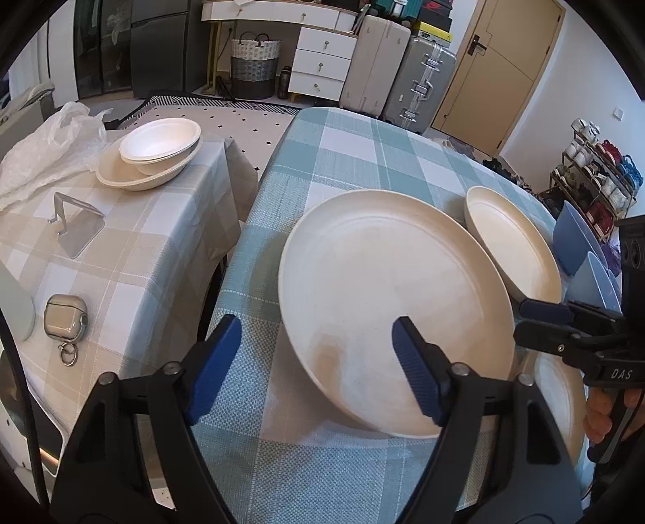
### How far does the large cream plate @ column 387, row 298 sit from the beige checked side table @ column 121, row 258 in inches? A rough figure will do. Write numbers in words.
fourteen inches

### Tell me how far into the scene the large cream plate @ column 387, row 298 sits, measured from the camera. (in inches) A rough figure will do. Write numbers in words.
eight inches

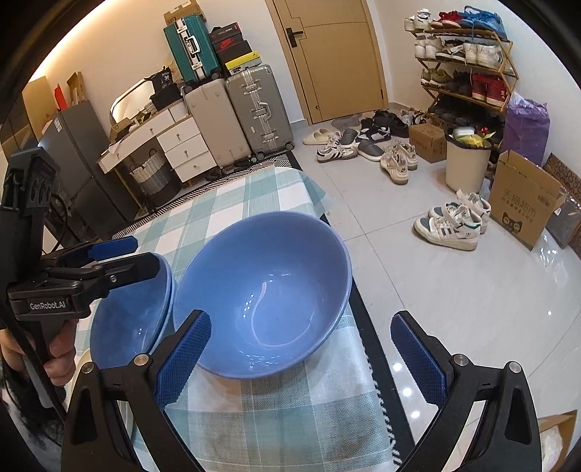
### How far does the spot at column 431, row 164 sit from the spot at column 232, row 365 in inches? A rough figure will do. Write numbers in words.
sixty-four inches

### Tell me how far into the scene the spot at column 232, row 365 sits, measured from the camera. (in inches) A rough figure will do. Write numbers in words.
seven inches

